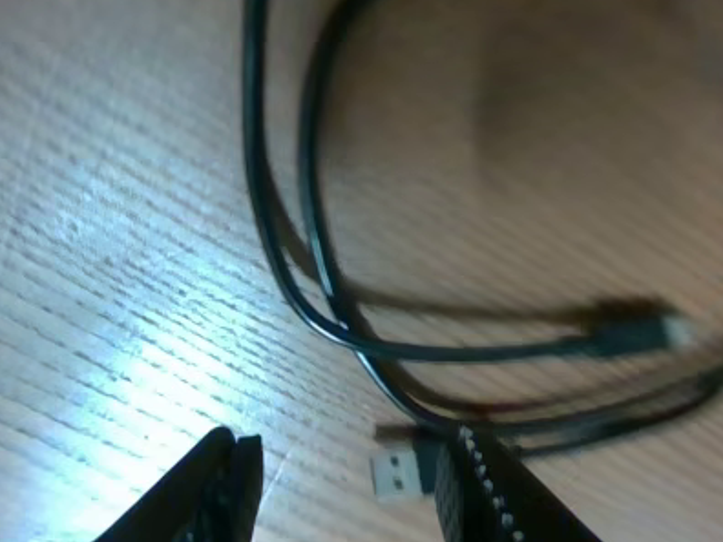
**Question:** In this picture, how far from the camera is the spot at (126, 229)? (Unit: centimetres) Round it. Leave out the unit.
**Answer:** 14

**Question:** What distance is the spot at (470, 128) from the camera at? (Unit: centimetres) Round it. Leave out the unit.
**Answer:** 14

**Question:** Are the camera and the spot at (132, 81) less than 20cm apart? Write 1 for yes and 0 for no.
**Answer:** 1

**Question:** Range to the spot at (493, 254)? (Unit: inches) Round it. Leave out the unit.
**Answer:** 6

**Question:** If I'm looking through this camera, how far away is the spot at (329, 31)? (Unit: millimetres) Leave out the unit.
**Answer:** 126

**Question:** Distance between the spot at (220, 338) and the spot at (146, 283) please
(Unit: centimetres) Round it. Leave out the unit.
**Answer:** 2

